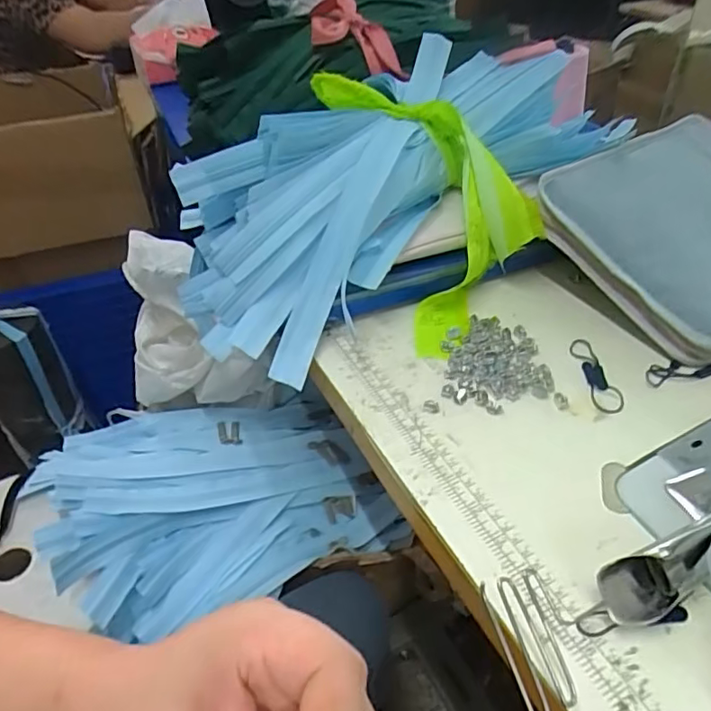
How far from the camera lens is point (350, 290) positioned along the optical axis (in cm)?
51.1

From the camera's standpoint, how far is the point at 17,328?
2.873ft

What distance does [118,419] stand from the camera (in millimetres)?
714

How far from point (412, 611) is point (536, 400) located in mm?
674

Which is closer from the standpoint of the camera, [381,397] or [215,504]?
[381,397]

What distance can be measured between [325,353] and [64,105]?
0.876m

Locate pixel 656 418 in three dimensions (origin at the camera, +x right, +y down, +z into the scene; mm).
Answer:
(238, 50, 438)

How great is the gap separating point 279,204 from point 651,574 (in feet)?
1.288

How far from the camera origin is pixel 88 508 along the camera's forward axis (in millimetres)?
577

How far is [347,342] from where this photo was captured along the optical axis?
51.1cm

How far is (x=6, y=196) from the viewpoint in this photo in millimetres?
889

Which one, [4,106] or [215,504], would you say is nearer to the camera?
[215,504]

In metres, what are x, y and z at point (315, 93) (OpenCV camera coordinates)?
(-0.040, -0.264, 0.557)

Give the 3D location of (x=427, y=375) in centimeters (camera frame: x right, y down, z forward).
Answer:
(6.2, 1.8, 48.3)

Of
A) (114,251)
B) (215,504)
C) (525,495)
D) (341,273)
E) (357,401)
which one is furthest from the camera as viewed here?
(114,251)

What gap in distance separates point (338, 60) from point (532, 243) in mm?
328

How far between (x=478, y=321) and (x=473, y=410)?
0.353 ft

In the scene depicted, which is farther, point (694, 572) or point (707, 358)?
point (707, 358)

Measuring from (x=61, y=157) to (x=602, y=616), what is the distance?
95.5 centimetres

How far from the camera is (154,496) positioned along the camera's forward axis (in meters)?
0.616

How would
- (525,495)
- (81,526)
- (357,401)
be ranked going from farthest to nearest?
(81,526) → (357,401) → (525,495)

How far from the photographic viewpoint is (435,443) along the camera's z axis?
1.410 feet

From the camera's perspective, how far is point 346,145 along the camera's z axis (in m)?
0.522
